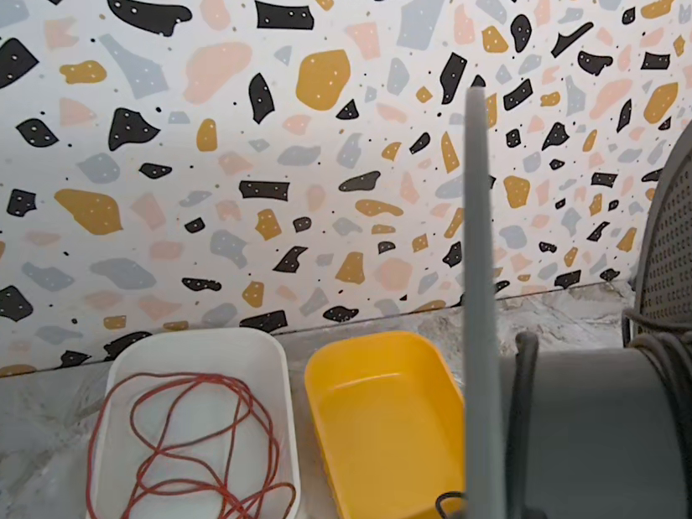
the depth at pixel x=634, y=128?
0.761 m

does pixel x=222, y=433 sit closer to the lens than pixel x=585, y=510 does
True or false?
False

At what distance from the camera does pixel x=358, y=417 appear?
0.696 m

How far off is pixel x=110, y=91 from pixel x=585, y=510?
0.563 m

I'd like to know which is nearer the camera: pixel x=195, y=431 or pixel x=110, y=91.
Pixel x=110, y=91

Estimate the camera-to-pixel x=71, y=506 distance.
0.618 m

